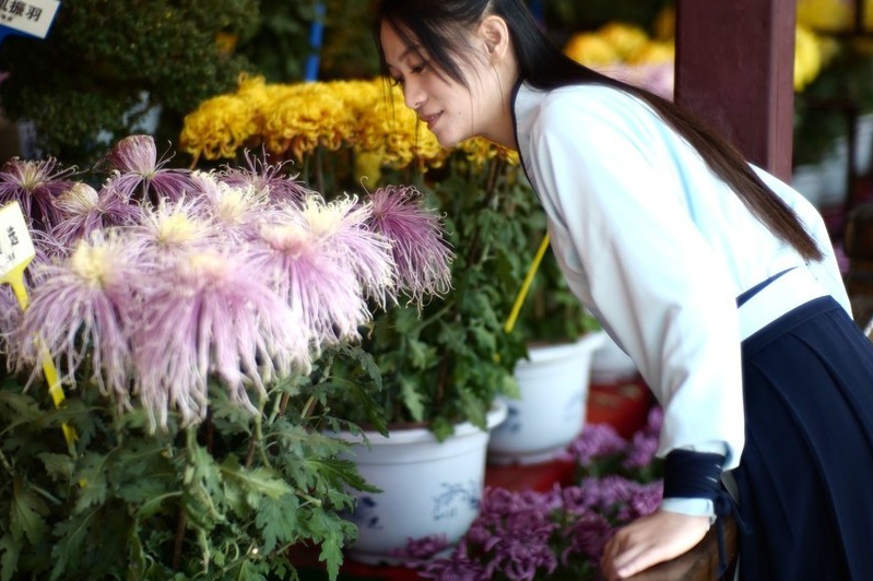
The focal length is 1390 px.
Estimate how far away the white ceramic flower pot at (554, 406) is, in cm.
304.3
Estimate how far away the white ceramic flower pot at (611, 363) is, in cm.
378.9
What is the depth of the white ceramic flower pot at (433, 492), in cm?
246.5
